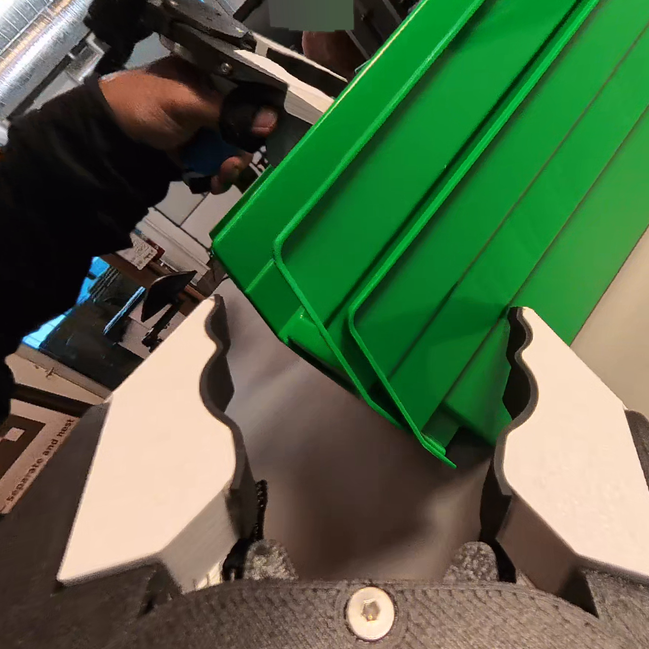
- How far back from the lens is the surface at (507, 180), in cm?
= 12.7
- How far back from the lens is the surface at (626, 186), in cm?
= 15.7
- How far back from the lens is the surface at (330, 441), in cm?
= 25.7
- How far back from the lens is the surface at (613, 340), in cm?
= 15.5
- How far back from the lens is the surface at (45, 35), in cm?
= 432.9
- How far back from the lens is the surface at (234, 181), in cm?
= 33.7
